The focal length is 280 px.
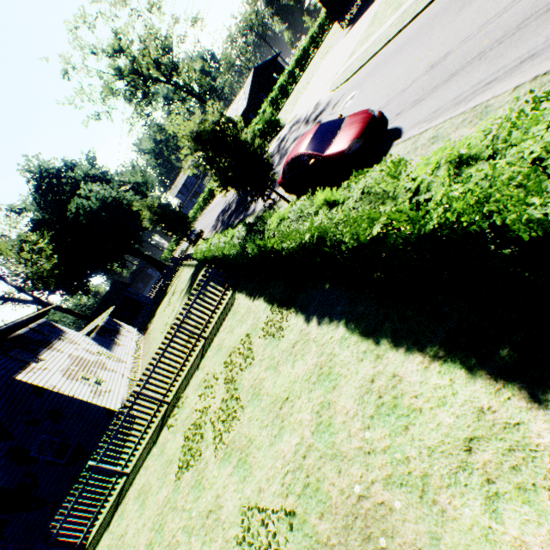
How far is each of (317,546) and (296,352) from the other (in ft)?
10.7

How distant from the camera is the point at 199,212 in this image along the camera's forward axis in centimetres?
6788

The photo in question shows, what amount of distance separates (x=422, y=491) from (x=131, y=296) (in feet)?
138

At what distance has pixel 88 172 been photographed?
48906 mm

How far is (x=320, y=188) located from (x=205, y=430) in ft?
29.4

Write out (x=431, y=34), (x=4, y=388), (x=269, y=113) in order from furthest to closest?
(x=269, y=113), (x=4, y=388), (x=431, y=34)

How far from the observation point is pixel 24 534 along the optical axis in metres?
13.4

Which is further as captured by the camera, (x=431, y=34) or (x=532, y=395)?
(x=431, y=34)

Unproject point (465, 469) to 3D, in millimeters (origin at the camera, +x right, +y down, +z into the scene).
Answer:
(2012, 2057, 2906)

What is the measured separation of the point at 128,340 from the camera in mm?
27203

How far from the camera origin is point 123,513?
32.0 feet

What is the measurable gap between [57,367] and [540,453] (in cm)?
2025

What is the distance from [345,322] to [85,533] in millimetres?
13977

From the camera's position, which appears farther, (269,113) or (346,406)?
(269,113)

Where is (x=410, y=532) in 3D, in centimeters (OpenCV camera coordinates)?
(148, 281, 300)

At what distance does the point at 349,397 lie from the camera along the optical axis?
4.56m

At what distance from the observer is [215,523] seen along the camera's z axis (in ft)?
18.4

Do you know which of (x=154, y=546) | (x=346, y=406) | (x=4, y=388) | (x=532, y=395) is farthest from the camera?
(x=4, y=388)

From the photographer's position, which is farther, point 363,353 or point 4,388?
point 4,388

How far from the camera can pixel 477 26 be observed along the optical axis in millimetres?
7461

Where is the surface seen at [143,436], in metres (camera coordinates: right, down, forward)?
(-5.60, 6.83, 11.66)

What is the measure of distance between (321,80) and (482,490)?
95.7 ft

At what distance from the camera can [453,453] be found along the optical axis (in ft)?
10.0
